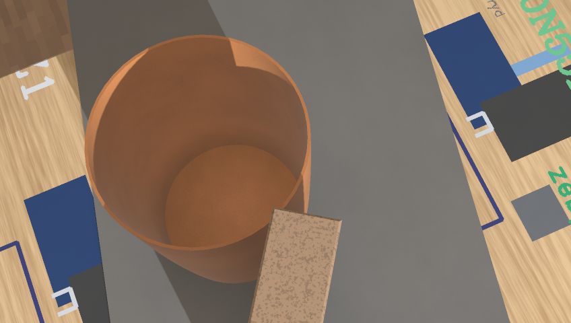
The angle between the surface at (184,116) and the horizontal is 88°.
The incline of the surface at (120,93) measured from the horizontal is 90°.
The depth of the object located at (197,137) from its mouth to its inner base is 13 centimetres.
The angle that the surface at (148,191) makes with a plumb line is 2°.
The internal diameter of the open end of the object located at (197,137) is 9 centimetres.
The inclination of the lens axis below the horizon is 73°.
